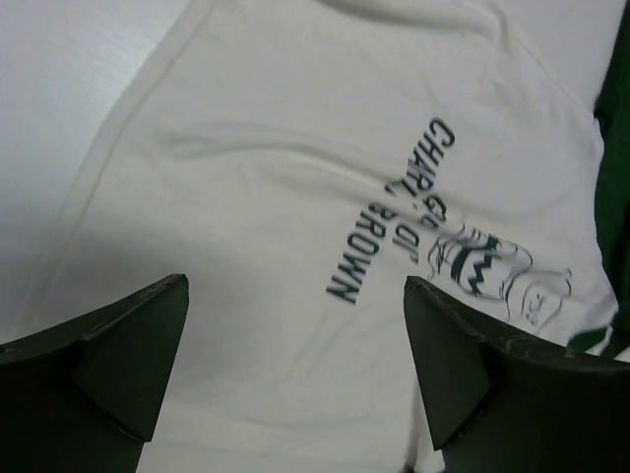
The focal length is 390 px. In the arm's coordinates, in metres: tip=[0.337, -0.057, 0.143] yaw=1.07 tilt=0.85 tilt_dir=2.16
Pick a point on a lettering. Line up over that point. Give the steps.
Lettering: pixel (388, 213)
Where the gripper would land: (213, 238)
Gap right in the image ≈ 0.144 m
Gap up in the image ≈ 0.010 m
Image right, in the arm's axes = (cos(yaw), sin(yaw)) = (cos(1.07), sin(1.07)) = (0.480, 0.877)
Image up, in the arm's axes = (-sin(yaw), cos(yaw)) = (-0.877, 0.480)
Move = gap right * image right + gap up * image up = 0.144 * (0.480, 0.877) + 0.010 * (-0.877, 0.480) = (0.060, 0.131) m
Goal = tip + move = (0.337, -0.057) + (0.060, 0.131) = (0.397, 0.074) m
Distance to move = sqrt(0.060^2 + 0.131^2) = 0.144 m
Lined up before the move (within 0.02 m)? 0.144 >= 0.02, so no
